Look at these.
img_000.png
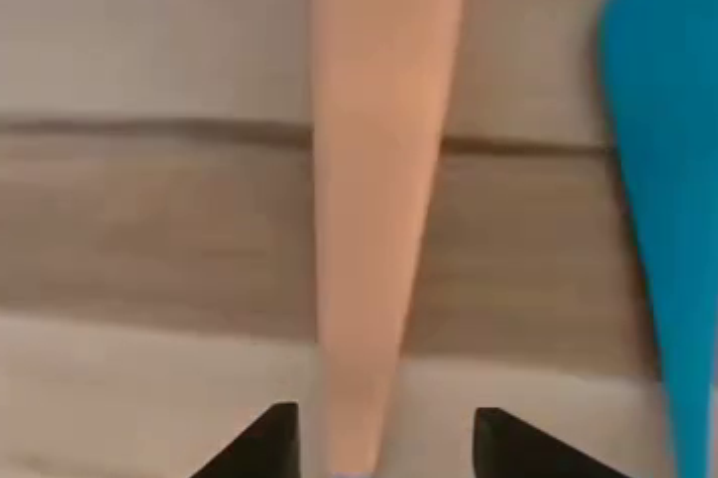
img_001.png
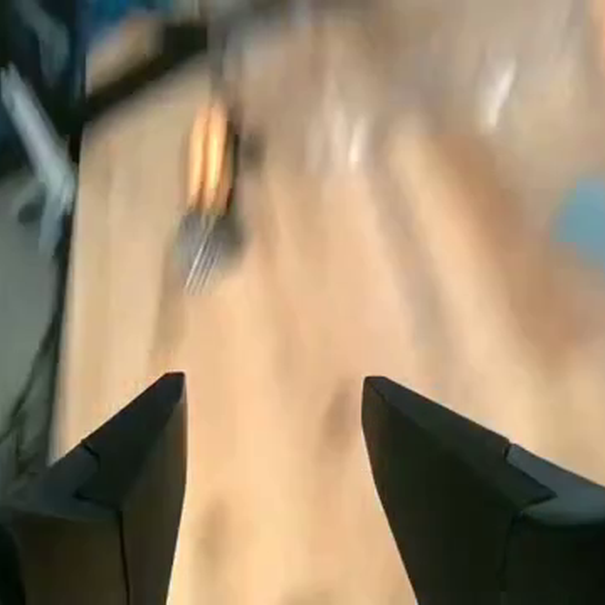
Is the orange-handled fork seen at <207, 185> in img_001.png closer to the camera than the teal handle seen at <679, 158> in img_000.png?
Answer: No.
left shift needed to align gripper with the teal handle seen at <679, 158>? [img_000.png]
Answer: No.
